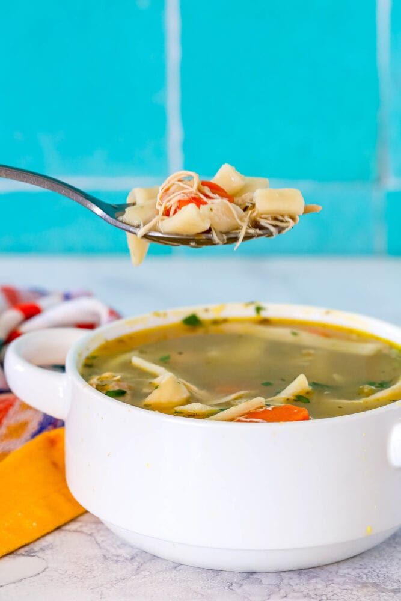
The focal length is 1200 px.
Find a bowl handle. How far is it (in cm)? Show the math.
Location: (38, 377)
Opposite edges: (36, 408), (47, 329)
Apparent size = √((47 - 36)² + (408 - 329)²) = 80 px
Physical size ≈ 2.8 cm
Distance from the camera = focal length · physical size / apparent size = 1200 · 2.8 / 80 = 42.0 cm
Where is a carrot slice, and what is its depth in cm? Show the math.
Location: (276, 414)
Opposite edges: (234, 420), (307, 412)
Apparent size = √((307 - 234)² + (420 - 412)²) = 73 px
Physical size ≈ 2.3 cm
Distance from the camera = focal length · physical size / apparent size = 1200 · 2.3 / 73 = 37.8 cm
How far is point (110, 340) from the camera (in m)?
0.461
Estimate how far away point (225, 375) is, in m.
0.431
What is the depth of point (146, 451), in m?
0.361
